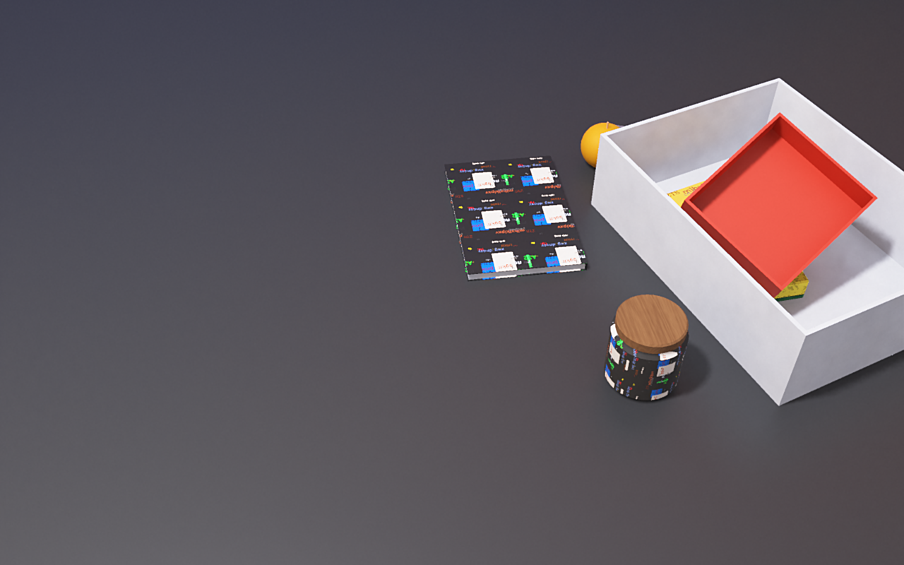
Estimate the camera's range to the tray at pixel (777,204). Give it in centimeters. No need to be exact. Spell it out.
one hundred twenty-three centimetres
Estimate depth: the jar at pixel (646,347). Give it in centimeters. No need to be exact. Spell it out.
one hundred six centimetres
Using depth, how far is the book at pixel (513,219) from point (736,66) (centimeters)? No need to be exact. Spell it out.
fifty-six centimetres
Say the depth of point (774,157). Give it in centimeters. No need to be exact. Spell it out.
one hundred twenty-five centimetres
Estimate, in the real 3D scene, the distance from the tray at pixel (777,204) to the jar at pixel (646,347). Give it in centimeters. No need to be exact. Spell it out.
thirty-two centimetres
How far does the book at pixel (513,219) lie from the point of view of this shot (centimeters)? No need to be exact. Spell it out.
one hundred thirty-two centimetres
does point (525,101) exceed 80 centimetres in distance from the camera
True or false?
true
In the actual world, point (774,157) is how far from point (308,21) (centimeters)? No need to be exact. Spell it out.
eighty-seven centimetres
